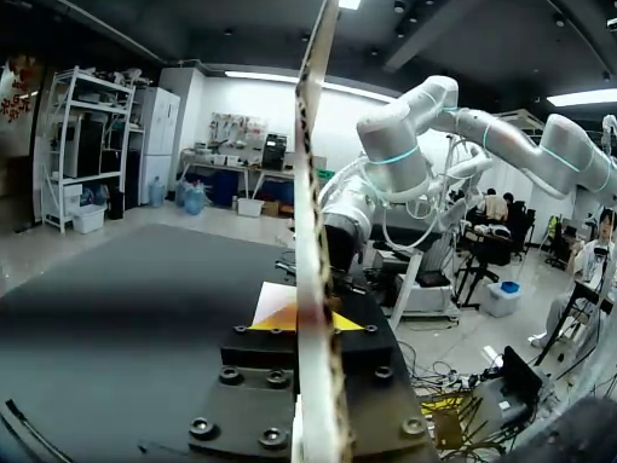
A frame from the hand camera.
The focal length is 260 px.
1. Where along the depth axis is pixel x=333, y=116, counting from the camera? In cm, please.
In this image, the depth of pixel x=333, y=116 is roughly 466.4 centimetres.
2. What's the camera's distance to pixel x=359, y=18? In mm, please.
Pixel x=359, y=18 appears at a camera distance of 2701 millimetres.
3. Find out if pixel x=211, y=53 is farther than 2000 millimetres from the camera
Yes.
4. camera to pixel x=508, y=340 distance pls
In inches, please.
From the lens, pixel x=508, y=340 is about 59.3 inches away.
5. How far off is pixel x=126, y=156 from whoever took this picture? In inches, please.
Measured from the camera, pixel x=126, y=156 is 112.7 inches away.
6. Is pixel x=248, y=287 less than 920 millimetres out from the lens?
Yes.
